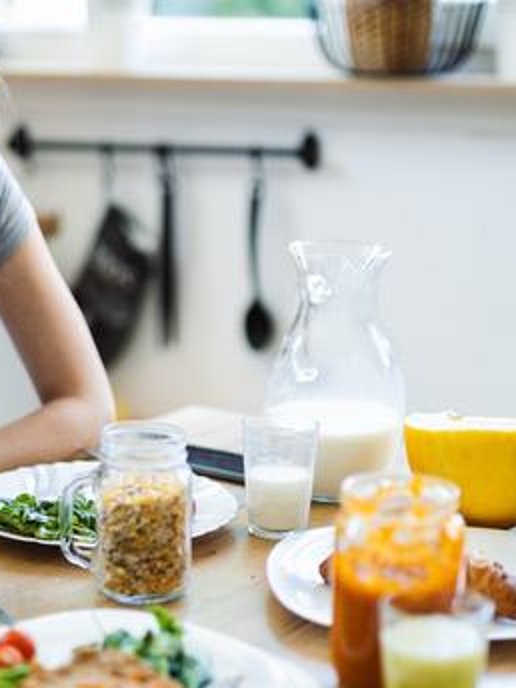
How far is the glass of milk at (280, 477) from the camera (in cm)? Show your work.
Edges: (280, 415), (277, 539)
True size ≈ 11.9 cm
Size in the image = √((280 - 277)² + (539 - 415)²) = 124 px
Focal length ≈ 1700 px
Depth = focal length · true size / size in the image = 1700 · 11.9 / 124 = 163.1 cm
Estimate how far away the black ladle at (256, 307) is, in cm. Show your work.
Edges: (259, 156), (259, 353)
True size ≈ 36.2 cm
Size in the image = 353 - 156 = 197 px
Depth = focal length · true size / size in the image = 1700 · 36.2 / 197 = 312.4 cm
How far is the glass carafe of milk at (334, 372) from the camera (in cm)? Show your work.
Edges: (333, 241), (333, 503)
True size ≈ 26.7 cm
Size in the image = 503 - 241 = 262 px
Depth = focal length · true size / size in the image = 1700 · 26.7 / 262 = 173.2 cm
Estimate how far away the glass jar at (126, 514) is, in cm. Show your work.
Edges: (127, 421), (127, 604)
True size ≈ 15.6 cm
Size in the image = 604 - 421 = 183 px
Depth = focal length · true size / size in the image = 1700 · 15.6 / 183 = 144.9 cm
